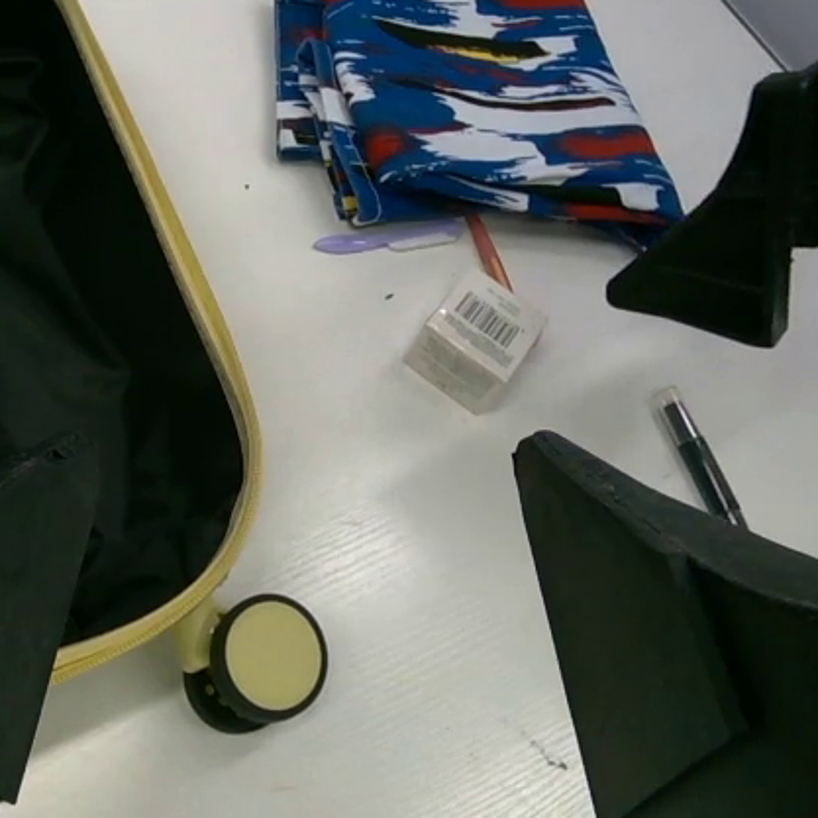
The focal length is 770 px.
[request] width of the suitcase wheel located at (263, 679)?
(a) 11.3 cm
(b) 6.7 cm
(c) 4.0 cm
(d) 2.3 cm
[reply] b
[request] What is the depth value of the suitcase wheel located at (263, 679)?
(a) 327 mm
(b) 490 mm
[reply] a
